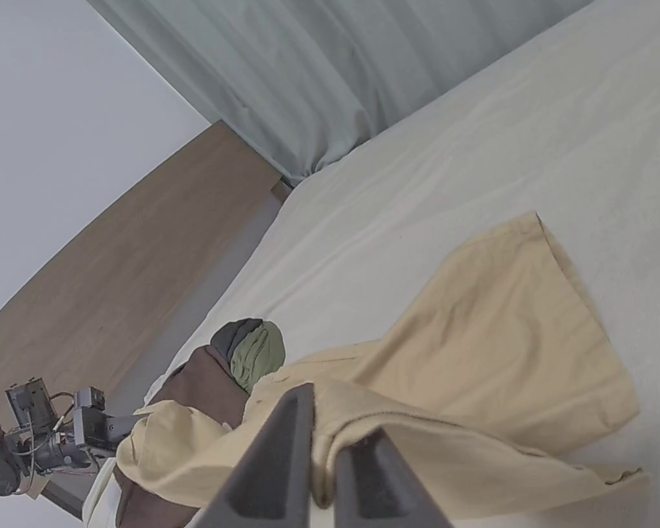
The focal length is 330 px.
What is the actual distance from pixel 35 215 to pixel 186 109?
800 mm

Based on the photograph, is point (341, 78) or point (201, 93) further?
point (201, 93)

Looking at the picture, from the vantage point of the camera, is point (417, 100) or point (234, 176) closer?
point (417, 100)

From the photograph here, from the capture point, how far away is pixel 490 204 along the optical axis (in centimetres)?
44.6

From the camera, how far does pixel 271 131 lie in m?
1.36

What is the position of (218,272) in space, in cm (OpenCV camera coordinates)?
(-40.9, 3.7, 119.4)

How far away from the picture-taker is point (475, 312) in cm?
30.5

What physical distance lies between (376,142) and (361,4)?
47.4 cm

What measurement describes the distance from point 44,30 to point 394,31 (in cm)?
146.3

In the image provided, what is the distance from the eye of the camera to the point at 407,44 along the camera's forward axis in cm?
93.6

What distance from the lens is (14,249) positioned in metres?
0.78

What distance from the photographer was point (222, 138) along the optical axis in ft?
4.45

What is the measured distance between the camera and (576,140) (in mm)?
382

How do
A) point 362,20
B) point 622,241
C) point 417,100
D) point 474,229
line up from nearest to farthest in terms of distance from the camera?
1. point 622,241
2. point 474,229
3. point 362,20
4. point 417,100

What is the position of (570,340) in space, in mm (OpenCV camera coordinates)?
(195, 68, 239)

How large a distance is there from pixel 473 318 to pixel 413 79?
1.00 metres

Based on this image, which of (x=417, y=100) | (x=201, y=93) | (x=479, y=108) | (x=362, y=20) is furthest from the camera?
(x=201, y=93)

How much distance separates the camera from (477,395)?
24.9cm

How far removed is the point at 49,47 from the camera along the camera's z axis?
3.055 feet

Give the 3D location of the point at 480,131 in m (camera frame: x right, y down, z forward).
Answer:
(0.314, -0.265, 0.619)

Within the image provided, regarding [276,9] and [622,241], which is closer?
[622,241]

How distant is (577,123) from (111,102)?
1.51 meters

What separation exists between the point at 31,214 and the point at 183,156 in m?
0.60
